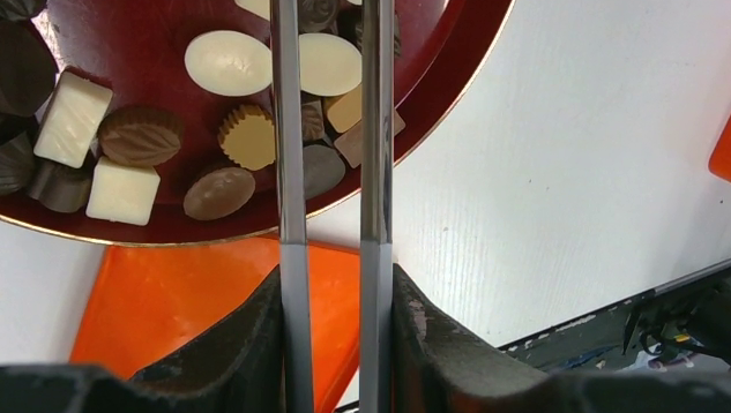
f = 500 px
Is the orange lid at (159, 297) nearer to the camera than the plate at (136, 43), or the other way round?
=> The plate
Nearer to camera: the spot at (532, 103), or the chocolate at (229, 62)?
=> The chocolate at (229, 62)
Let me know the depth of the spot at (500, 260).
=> 387 mm
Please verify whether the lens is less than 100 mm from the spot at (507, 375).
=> Yes
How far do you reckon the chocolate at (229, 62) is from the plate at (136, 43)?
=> 40 mm
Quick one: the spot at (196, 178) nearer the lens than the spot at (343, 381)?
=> Yes
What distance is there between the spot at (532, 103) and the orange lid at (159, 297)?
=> 253 mm
